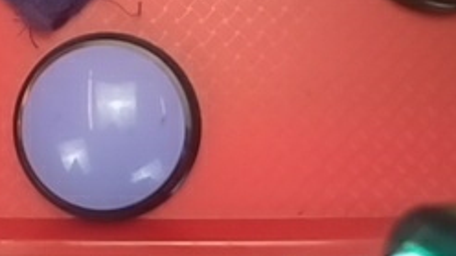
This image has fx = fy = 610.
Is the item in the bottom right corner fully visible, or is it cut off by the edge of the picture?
It is cut off by the edge of the picture.
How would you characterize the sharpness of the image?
Somewhat soft and blurry.
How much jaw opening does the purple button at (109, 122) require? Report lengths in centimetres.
7.9 cm
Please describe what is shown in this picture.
The picture shows a glossy, light purple round button with a black rim on a red textured surface, with a piece of dark purple material and parts of other dark objects at the edges.
